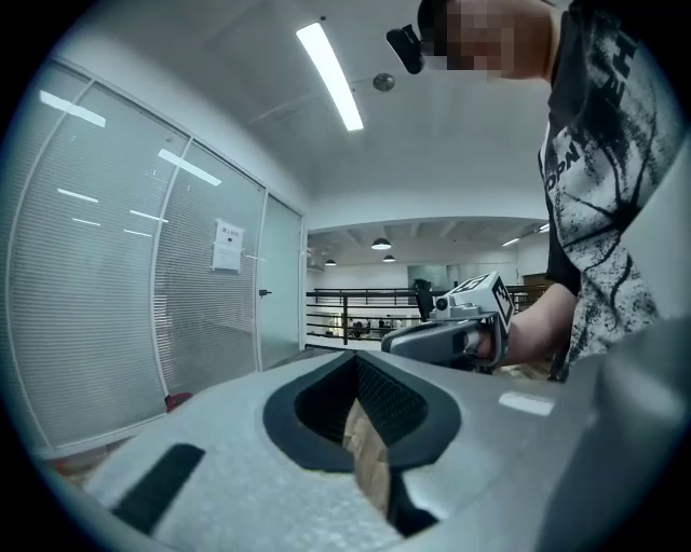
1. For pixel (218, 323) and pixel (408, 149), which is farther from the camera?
pixel (408, 149)
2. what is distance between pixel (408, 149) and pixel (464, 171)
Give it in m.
1.09 m
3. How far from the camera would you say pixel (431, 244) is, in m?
5.31 m
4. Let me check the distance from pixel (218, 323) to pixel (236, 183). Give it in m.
1.47 m
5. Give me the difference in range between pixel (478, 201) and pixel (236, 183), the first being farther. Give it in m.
0.70 m
